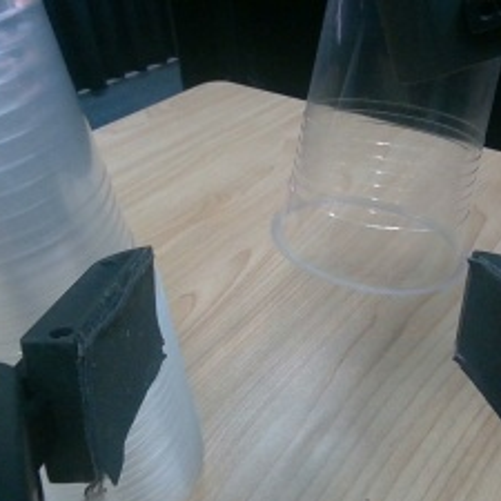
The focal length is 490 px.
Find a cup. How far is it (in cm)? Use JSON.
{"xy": [368, 226], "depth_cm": 14.3}
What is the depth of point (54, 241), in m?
0.11
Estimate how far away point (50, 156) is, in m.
0.11
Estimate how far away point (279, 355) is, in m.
0.25
